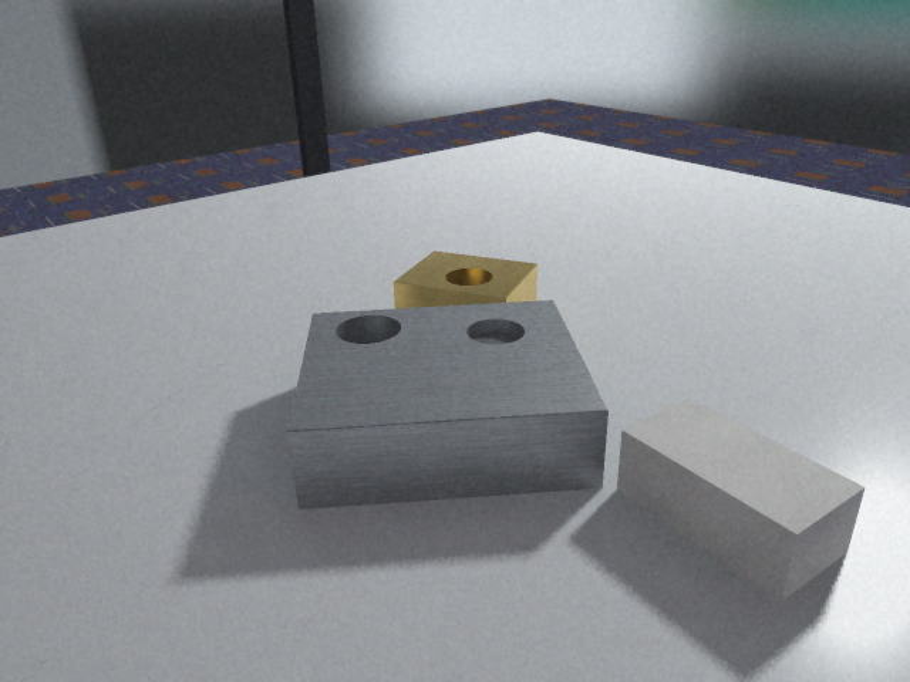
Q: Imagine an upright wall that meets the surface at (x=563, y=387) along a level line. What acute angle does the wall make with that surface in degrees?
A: 90 degrees
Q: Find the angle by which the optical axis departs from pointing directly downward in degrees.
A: 63 degrees
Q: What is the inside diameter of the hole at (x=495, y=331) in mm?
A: 29 mm
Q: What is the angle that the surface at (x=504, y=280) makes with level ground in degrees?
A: 0 degrees
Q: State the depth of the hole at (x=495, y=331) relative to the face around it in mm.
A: 7 mm
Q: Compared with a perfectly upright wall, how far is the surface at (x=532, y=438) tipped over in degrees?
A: 0 degrees
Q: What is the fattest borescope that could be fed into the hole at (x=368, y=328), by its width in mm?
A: 33 mm
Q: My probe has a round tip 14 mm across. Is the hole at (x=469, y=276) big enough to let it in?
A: Yes
